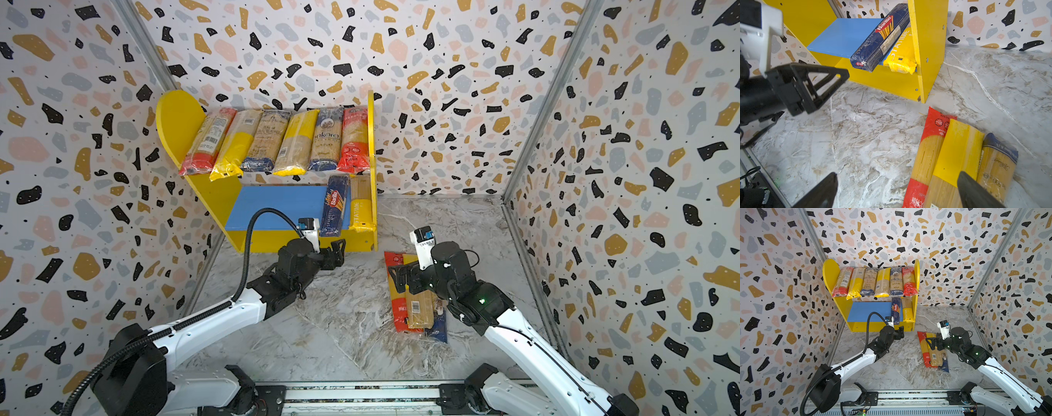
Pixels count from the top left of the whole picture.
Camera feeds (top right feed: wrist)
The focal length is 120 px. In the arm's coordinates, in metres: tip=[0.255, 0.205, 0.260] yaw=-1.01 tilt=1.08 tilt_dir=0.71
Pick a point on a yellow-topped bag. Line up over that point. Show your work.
Yellow-topped bag: pixel (956, 147)
Going straight down, the gripper lands at: (922, 189)
Offset right in the image ≈ 0.087 m
Offset up in the image ≈ 0.074 m
Image right, in the arm's axes = (cos(yaw), sin(yaw)) = (cos(-1.01), sin(-1.01)) = (0.532, -0.847)
Image up, in the arm's axes = (-sin(yaw), cos(yaw)) = (0.847, 0.532)
Move = offset right × image right + offset up × image up = 0.087 × (0.532, -0.847) + 0.074 × (0.847, 0.532) = (0.109, -0.034) m
Goal = tip + move = (0.255, 0.205) + (0.109, -0.034) = (0.364, 0.171) m
Length of the move = √(0.109² + (-0.034)²) = 0.114 m
Lined up before the move (within 0.02 m)? 0.114 ≥ 0.02, so no
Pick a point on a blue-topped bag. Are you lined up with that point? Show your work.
Blue-topped bag: pixel (996, 162)
Going straight down, the gripper lands at: (922, 189)
Offset right in the image ≈ 0.156 m
Offset up in the image ≈ 0.041 m
Image right, in the arm's axes = (cos(yaw), sin(yaw)) = (cos(-1.01), sin(-1.01)) = (0.532, -0.847)
Image up, in the arm's axes = (-sin(yaw), cos(yaw)) = (0.847, 0.532)
Move = offset right × image right + offset up × image up = 0.156 × (0.532, -0.847) + 0.041 × (0.847, 0.532) = (0.118, -0.110) m
Goal = tip + move = (0.255, 0.205) + (0.118, -0.110) = (0.373, 0.095) m
Length of the move = √(0.118² + (-0.110)²) = 0.161 m
Lined up (within 0.02 m)? 0.161 ≥ 0.02, so no
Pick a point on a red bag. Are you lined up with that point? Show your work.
Red bag: pixel (930, 144)
Going straight down, the gripper lands at: (922, 189)
Offset right in the image ≈ 0.029 m
Offset up in the image ≈ 0.090 m
Image right, in the arm's axes = (cos(yaw), sin(yaw)) = (cos(-1.01), sin(-1.01)) = (0.532, -0.847)
Image up, in the arm's axes = (-sin(yaw), cos(yaw)) = (0.847, 0.532)
Move = offset right × image right + offset up × image up = 0.029 × (0.532, -0.847) + 0.090 × (0.847, 0.532) = (0.092, 0.023) m
Goal = tip + move = (0.255, 0.205) + (0.092, 0.023) = (0.347, 0.228) m
Length of the move = √(0.092² + 0.023²) = 0.095 m
Lined up (within 0.02 m)? 0.095 ≥ 0.02, so no
